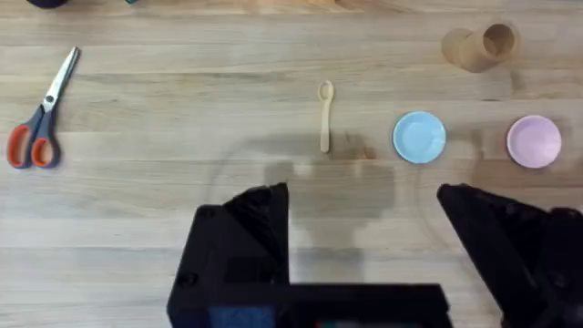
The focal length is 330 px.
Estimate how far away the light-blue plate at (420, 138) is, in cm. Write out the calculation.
True span: about 7.9 cm
Opposite edges: (419, 111), (419, 163)
Apparent span = 163 - 111 = 52 px
Depth = focal length * true span / apparent span = 330 * 7.9 / 52 = 50.1 cm
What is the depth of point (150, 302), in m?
0.523
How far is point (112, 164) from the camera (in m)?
0.524
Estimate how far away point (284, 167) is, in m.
0.519
